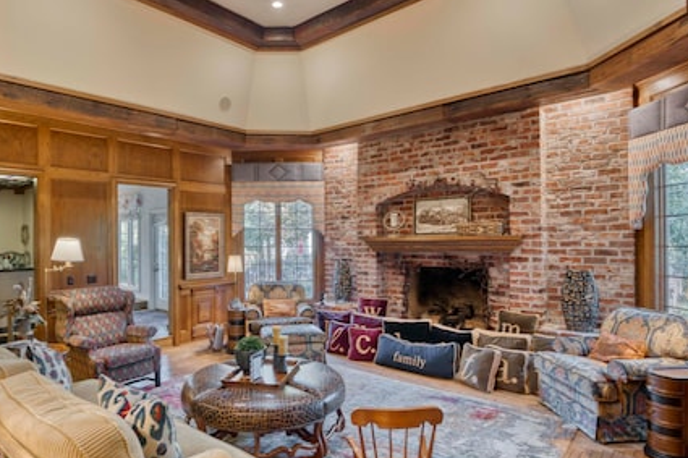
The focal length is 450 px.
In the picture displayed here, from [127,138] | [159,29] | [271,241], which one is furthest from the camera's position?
[271,241]

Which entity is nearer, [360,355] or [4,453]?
[4,453]

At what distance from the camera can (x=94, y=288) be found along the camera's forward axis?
4739 millimetres

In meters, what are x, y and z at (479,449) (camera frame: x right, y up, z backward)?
(0.98, -1.63, -3.41)

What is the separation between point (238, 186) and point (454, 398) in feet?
14.7

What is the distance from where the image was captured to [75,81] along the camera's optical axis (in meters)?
4.68

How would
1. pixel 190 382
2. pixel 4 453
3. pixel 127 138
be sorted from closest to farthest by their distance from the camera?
pixel 4 453, pixel 190 382, pixel 127 138

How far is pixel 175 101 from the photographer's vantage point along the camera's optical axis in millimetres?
5666

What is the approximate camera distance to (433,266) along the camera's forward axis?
650cm

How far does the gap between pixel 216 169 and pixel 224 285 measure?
6.07 ft

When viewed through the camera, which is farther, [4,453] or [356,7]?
[356,7]

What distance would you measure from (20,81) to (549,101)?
221 inches

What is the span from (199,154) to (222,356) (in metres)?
3.04

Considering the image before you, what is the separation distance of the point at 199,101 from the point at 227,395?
13.9 feet

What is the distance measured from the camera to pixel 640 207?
4783 millimetres

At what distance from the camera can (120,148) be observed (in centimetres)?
573

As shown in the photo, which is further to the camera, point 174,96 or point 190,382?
point 174,96

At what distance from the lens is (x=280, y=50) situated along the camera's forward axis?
597cm

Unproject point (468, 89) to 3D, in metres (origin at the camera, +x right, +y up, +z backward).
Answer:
(1.40, 1.60, -5.44)

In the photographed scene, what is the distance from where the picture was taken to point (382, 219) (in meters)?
6.75

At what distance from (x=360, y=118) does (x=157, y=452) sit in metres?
5.25

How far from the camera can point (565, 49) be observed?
4744 millimetres

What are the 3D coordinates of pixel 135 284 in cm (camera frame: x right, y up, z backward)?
(-468, -123, -953)
